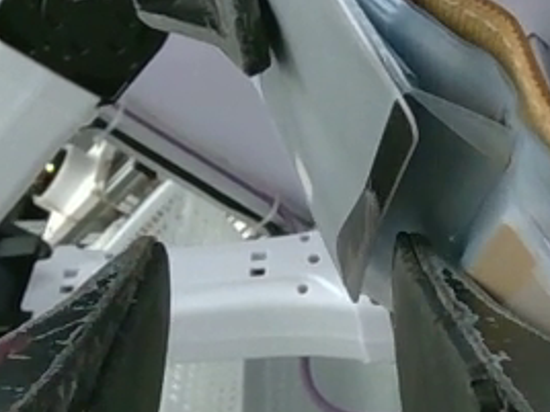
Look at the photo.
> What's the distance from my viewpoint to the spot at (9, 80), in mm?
Close to 357 millimetres.
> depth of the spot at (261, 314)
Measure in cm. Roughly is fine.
Close to 46 centimetres.
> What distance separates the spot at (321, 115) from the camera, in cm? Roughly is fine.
14 centimetres or so.
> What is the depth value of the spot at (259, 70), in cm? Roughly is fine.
About 15 centimetres.
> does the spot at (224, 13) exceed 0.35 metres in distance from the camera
No.
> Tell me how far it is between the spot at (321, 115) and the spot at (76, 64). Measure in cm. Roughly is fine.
approx 23 centimetres
